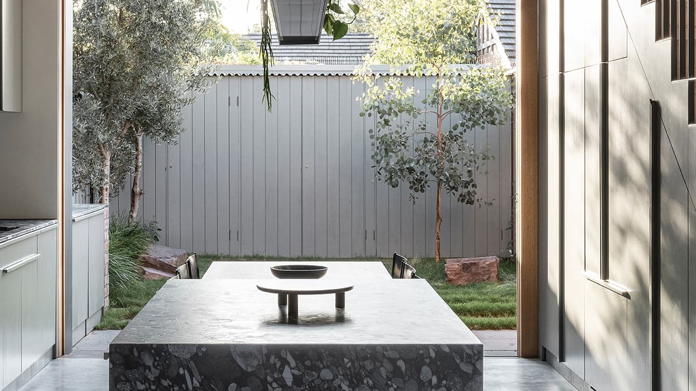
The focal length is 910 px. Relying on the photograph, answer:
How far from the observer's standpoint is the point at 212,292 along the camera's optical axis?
3.32 m

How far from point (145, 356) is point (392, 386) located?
2.20 ft

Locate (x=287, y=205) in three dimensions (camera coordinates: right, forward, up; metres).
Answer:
(-0.62, 9.17, -0.10)

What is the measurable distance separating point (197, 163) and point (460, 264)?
2.80 meters

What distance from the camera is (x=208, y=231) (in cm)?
913

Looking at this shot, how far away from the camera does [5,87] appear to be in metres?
5.26

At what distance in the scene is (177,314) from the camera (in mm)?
2904

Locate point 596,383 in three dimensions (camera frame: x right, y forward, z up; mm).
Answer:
(1252, 4724, -948)

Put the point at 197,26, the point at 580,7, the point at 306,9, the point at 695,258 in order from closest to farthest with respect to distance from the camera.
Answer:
1. the point at 306,9
2. the point at 695,258
3. the point at 580,7
4. the point at 197,26

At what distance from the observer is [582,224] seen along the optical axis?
5.01m

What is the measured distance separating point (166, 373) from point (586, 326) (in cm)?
302

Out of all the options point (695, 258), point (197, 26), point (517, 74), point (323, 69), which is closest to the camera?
point (695, 258)

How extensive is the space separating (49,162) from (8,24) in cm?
87

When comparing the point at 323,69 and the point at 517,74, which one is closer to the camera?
the point at 517,74

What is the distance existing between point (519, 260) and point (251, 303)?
3160 millimetres

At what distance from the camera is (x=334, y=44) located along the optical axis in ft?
42.7

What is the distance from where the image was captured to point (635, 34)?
4.09m

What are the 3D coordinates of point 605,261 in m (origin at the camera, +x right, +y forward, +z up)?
(1.27, 4.60, -0.32)

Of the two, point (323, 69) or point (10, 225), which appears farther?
point (323, 69)

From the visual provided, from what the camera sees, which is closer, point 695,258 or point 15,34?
point 695,258

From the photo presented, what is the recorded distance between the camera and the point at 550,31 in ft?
18.3

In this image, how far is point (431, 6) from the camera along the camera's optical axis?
28.3 feet

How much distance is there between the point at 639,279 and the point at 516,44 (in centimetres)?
212
